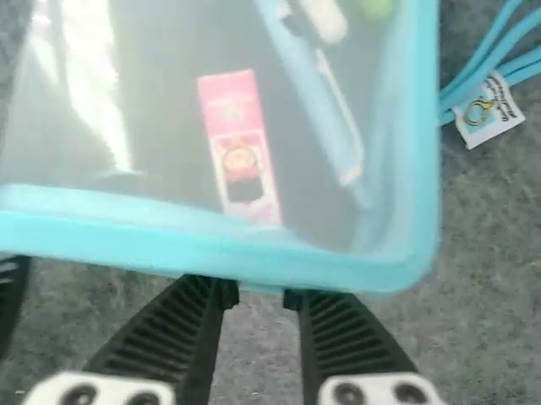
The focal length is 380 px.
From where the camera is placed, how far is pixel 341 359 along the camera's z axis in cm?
8.7

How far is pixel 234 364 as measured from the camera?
0.745 ft

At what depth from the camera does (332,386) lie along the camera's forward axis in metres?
0.079

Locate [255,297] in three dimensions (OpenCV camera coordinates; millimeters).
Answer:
(-13, 54, 217)

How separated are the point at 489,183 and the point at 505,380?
123 millimetres

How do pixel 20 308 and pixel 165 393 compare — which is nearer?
pixel 165 393

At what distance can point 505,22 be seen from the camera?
186 mm

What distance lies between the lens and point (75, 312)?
0.220 metres

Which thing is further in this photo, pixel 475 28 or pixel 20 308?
pixel 475 28

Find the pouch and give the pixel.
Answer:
[153,101]

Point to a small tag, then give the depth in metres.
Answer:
(489,110), 0.195 metres

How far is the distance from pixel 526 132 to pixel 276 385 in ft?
0.653

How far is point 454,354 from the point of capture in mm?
226

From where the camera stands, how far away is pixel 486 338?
224 mm

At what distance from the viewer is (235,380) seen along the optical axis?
0.229 meters

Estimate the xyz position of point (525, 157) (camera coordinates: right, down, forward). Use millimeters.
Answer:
(131, -24, 202)

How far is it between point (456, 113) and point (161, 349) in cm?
17.8

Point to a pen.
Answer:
(325, 94)

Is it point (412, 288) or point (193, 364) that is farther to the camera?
point (412, 288)
